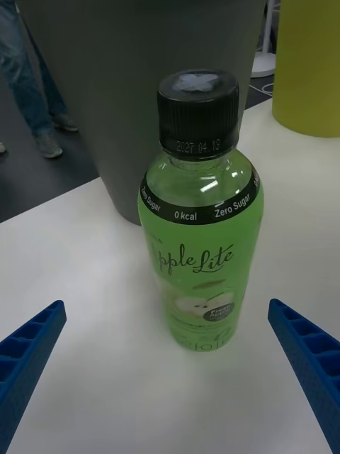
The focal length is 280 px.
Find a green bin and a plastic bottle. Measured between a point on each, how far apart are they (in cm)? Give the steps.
Green bin: pixel (311, 71), depth ~ 36.1 cm
Plastic bottle: pixel (201, 241), depth ~ 12.0 cm
Difference across the image ~ 27.3 cm
Depth difference = 36.1 - 12.0 = 24.1 cm
Distance = sqrt(difference across the image**2 + depth difference**2) = sqrt(27.3**2 + 24.1**2) = 36.4 cm
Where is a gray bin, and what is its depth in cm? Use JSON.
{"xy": [141, 86], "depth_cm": 19.3}
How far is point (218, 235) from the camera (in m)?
0.118
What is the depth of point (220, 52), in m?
0.190
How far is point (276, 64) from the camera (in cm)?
41.5
